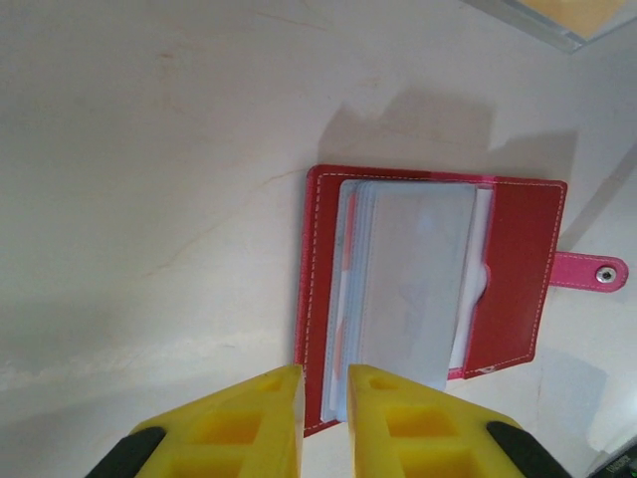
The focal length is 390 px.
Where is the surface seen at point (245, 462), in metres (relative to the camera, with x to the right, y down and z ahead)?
(-0.011, 0.033, 0.057)

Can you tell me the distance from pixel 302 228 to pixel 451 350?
99 mm

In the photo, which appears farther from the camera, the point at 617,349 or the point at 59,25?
the point at 617,349

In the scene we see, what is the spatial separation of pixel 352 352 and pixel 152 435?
96 mm

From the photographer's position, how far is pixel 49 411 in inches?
4.20

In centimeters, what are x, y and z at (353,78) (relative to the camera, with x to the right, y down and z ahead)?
(1.2, -5.5, 13.4)

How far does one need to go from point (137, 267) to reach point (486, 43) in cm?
16.1

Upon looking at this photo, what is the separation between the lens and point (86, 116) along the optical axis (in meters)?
0.096

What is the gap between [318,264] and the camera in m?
0.137

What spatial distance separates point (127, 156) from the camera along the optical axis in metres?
0.103

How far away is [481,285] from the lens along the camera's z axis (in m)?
0.194

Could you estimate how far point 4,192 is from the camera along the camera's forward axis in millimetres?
91

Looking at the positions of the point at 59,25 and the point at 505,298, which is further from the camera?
the point at 505,298

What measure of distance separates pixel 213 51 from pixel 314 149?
43 mm

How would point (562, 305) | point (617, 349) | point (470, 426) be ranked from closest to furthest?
point (470, 426) < point (562, 305) < point (617, 349)

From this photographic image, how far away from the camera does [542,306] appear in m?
0.222

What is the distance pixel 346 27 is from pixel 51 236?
10.8cm

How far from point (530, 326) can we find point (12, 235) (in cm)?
23.8

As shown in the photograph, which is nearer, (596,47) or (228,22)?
(228,22)

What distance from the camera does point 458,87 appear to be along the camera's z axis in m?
0.161

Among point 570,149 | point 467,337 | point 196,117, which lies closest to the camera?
point 196,117

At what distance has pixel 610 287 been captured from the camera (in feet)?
0.731

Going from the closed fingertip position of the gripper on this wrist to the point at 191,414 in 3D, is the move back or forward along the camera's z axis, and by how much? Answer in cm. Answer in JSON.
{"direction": "back", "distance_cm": 2.6}

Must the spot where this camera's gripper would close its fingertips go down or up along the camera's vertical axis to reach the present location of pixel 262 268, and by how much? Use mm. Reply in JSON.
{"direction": "up", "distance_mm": 25}

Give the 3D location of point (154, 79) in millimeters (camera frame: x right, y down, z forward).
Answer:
(-43, -42, 102)

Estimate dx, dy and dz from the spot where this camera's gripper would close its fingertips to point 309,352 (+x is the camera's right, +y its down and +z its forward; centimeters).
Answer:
(-0.5, 0.7, 5.0)

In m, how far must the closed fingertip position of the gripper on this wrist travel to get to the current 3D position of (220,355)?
0.051
